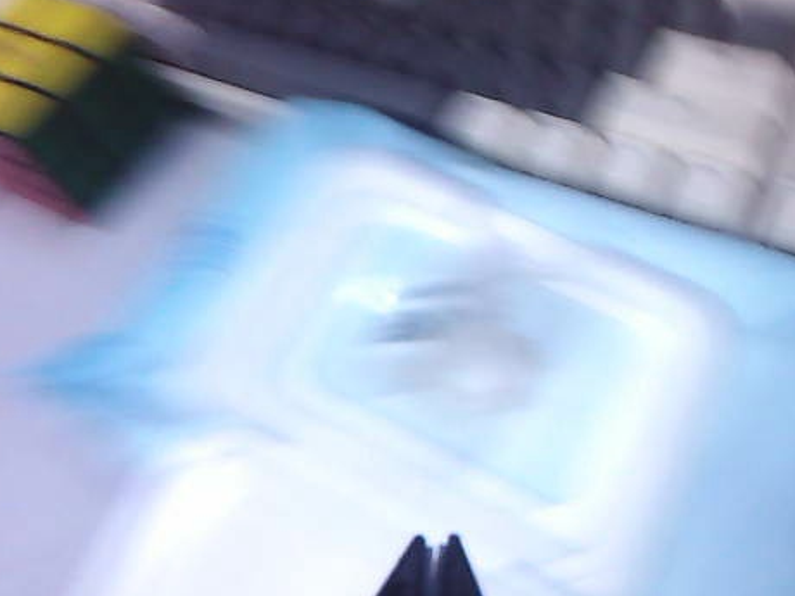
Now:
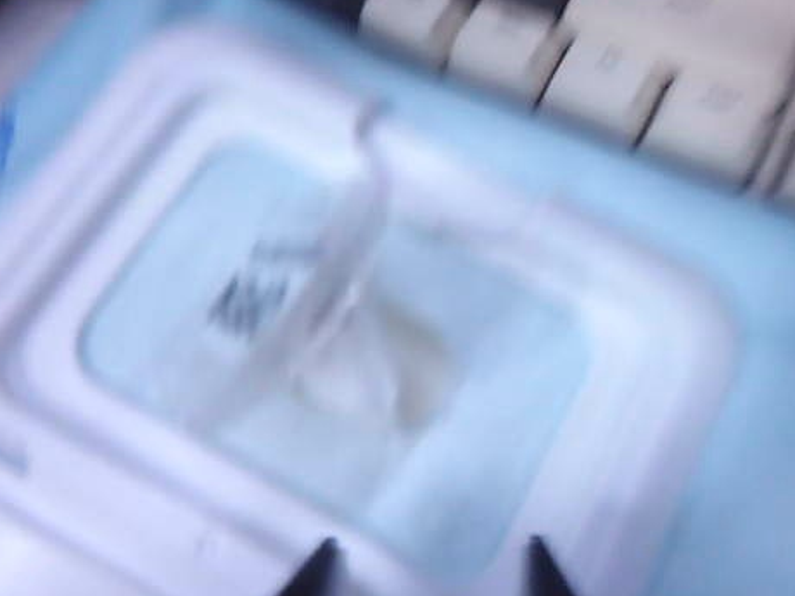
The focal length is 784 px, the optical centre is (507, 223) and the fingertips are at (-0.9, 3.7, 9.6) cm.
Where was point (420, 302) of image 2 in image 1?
[515, 326]
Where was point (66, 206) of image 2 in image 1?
[269, 278]
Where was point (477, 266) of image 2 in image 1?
[556, 295]
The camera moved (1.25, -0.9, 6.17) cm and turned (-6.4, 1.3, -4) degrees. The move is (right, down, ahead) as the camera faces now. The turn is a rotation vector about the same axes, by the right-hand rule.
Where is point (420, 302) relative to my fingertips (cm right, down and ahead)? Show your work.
In image 1: (515, 326)
Lens distortion: small
Without the rotation = (515, 326) rotated by (6.4, -1.3, 4) degrees = (493, 238)
Disparity in x = 493 - 420 = 73 px
Pixels from centre = 493 - 507 = -14 px
Depth = (focal length * move right - pixels from centre * move ahead) / disparity = (784 * 1.25 - (-14) * 6.17) / 73 = (980 - (-86.38)) / 73 = 1066.38 / 73 = 14.6 cm
Right of the camera = (x - centre x) * depth / focal length = (420 - 507) * 14.6 / 784 = -1.6 cm
Down from the camera = (y - centre y) * depth / focal length = (302 - 223) * 14.6 / 784 = 1.5 cm
From the fingertips = (right, down, depth) - fingertips = (-1.6, 1.5, 14.6) - (-0.9, 3.7, 9.6) = (-0.7, -2.2, 5.0) cm
Between the fingers? no
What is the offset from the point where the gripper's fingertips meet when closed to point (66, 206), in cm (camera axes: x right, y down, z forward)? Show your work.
In image 1: (269, 278)
Lens distortion: small
Without the rotation = (269, 278) rotated by (6.4, -1.3, 4) degrees = (249, 173)
Disparity in x = 249 - 66 = 183 px
Pixels from centre = 249 - 507 = -258 px
Depth = (focal length * move right - pixels from centre * move ahead) / disparity = (784 * 1.25 - (-258) * 6.17) / 183 = (980 - (-1591.86)) / 183 = 2571.86 / 183 = 14.1 cm
Right of the camera = (x - centre x) * depth / focal length = (66 - 507) * 14.1 / 784 = -7.9 cm
Down from the camera = (y - centre y) * depth / focal length = (206 - 223) * 14.1 / 784 = -0.3 cm
From the fingertips = (right, down, depth) - fingertips = (-7.9, -0.3, 14.1) - (-0.9, 3.7, 9.6) = (-7.0, -4.0, 4.5) cm
Between the fingers? no
